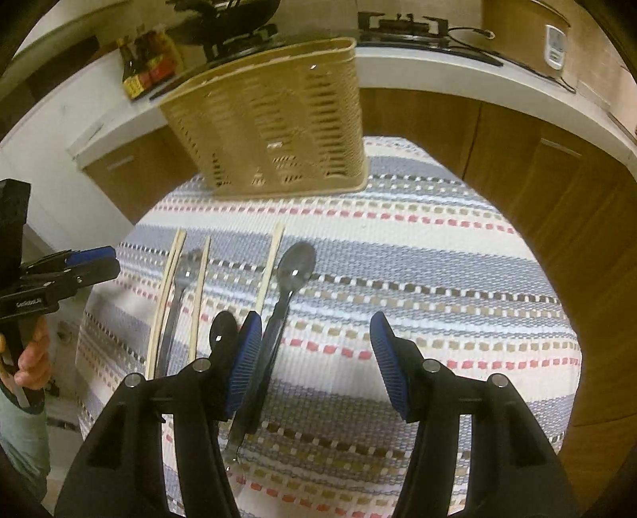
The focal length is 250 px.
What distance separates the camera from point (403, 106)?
0.296 metres

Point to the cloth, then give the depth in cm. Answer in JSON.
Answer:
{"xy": [438, 279], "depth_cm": 17.7}

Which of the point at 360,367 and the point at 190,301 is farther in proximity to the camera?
the point at 190,301

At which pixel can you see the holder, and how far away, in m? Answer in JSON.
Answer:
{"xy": [279, 128], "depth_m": 0.184}

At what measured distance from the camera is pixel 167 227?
0.918 feet

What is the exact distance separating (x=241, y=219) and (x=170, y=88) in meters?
0.430

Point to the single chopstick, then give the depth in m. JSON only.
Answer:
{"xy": [199, 295], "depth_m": 0.212}

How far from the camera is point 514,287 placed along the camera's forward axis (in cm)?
15.6

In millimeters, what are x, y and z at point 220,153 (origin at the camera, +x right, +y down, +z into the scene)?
(-96, -105, 215)

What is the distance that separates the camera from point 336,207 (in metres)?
0.235

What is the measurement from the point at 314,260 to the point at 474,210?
0.162 m

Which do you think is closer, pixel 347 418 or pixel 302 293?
pixel 347 418

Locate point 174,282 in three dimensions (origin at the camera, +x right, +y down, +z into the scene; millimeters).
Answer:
(-151, 25, 229)

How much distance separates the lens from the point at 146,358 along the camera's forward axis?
188mm

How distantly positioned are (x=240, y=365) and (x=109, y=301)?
29.8 cm

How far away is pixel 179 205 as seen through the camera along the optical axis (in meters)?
0.298

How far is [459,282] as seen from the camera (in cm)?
17.2

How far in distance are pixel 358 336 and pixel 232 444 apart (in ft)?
0.425

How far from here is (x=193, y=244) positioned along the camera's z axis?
0.251m

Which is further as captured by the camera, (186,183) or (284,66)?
(186,183)
